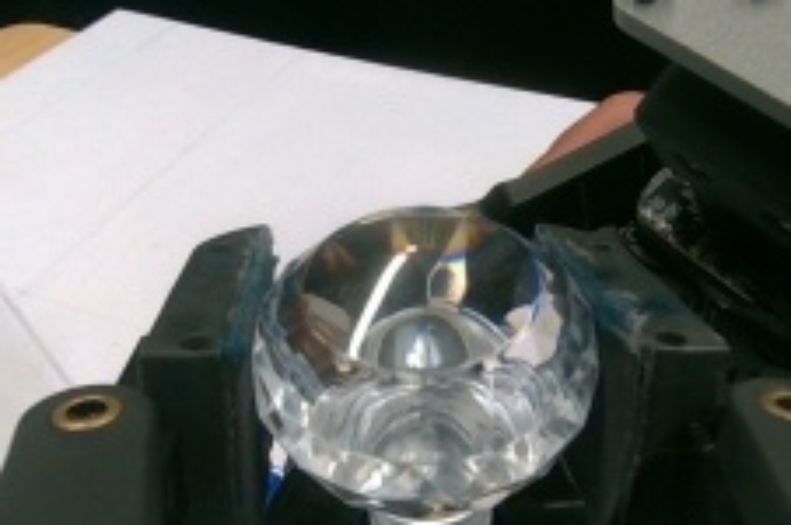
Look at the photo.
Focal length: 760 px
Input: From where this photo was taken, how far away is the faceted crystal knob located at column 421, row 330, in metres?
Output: 0.089
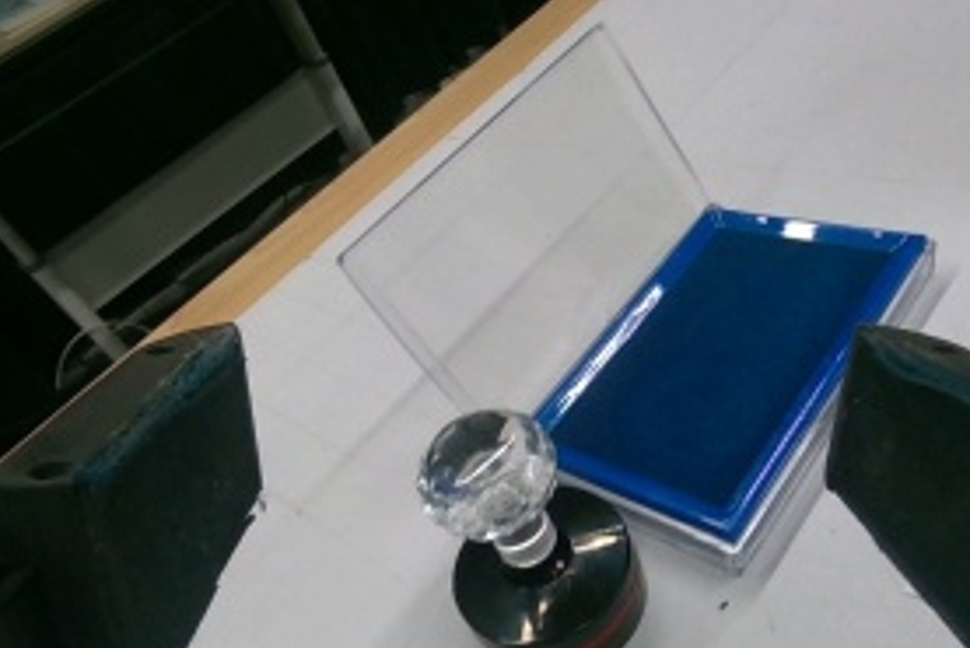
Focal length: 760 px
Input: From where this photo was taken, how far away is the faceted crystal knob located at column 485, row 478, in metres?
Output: 0.175
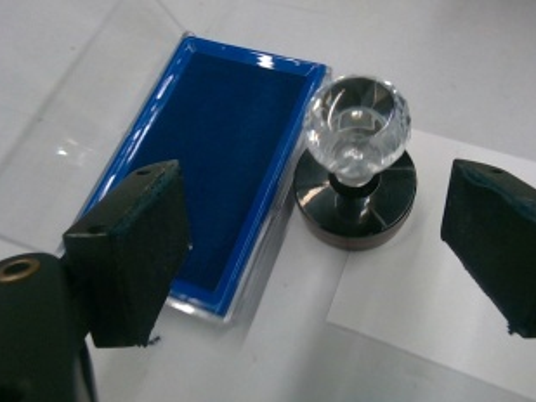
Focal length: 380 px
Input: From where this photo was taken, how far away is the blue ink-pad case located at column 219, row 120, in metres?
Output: 0.188
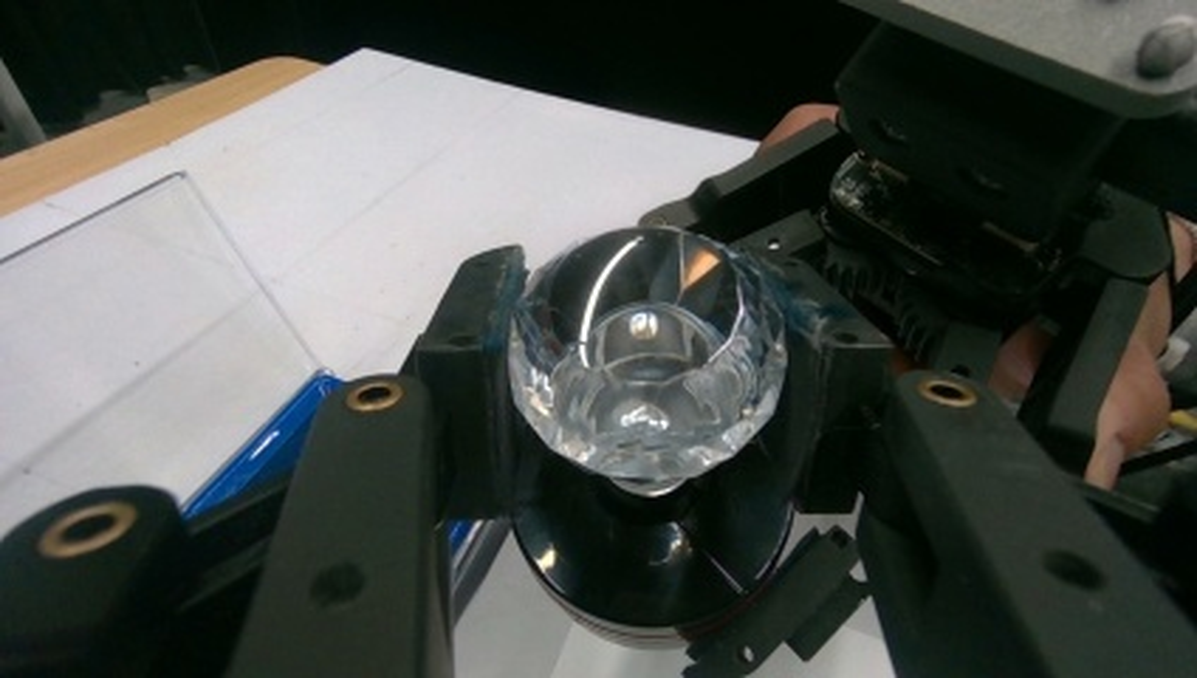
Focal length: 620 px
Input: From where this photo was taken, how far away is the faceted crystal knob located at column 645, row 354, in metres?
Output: 0.090
